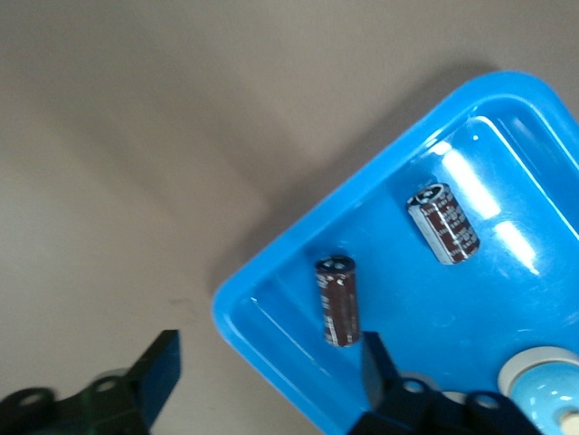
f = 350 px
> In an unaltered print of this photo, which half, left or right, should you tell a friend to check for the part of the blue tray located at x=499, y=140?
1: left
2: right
2
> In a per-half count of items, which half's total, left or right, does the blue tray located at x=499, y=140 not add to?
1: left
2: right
1
